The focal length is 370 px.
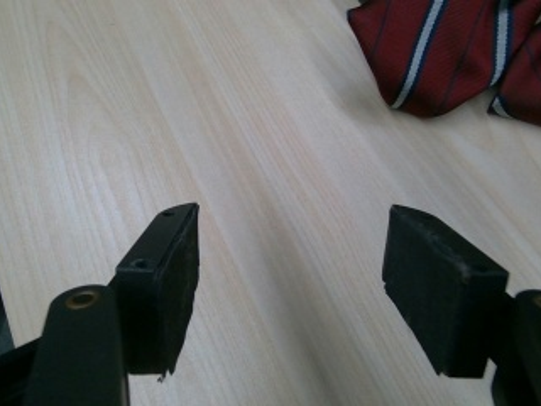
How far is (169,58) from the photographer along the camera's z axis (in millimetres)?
200

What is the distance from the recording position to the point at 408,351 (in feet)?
0.509

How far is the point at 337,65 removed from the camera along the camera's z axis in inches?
7.58

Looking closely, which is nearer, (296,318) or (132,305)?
(132,305)

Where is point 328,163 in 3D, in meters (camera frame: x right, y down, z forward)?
(0.028, -0.019, 0.178)

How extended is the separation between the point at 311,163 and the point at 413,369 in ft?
0.326

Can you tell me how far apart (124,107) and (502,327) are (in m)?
0.188

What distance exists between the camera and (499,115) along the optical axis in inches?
7.06

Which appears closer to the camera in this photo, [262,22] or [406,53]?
[406,53]

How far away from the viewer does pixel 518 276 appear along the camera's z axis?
0.162 m

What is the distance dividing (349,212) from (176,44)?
131mm

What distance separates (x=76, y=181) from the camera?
0.183 meters

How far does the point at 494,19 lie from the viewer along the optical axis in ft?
0.536

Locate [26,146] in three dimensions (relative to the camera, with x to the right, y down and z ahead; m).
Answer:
(-0.131, -0.030, 0.190)

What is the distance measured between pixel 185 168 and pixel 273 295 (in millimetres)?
75

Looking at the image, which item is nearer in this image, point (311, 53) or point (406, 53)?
point (406, 53)

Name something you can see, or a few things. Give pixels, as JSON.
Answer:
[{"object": "red striped bow tie", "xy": [480, 51]}]

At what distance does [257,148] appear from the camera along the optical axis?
0.182 m
